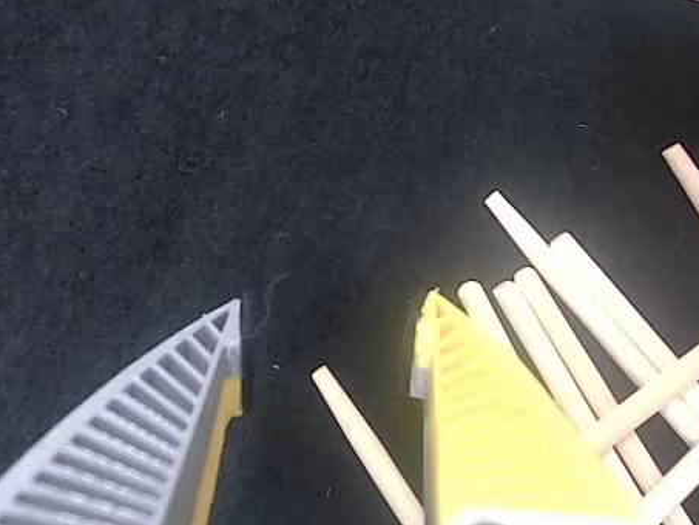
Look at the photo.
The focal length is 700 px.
Question: Tell me how far into the scene point (522,153) sits, measured from the camera. Answer in mm. Leave out the unit.
Answer: 162

Question: I need to know which is nearer the camera, point (483,118) or point (185,422).
Answer: point (185,422)

Question: depth from camera for point (284,132)
Answer in mm. Leave out the unit.
Answer: 156

Question: Tell me the distance between the camera and point (488,142). Answer in mm. Leave out the unit.
Answer: 161

Question: distance point (522,153) and point (284,132)
Answer in mm. Leave out the unit.
Answer: 55

Question: Guess how far point (334,142) is from the lens. Answer in mm. Leave out the unit.
Answer: 157

Question: please estimate depth for point (443,118)
Answer in mm. Leave out the unit.
Answer: 161

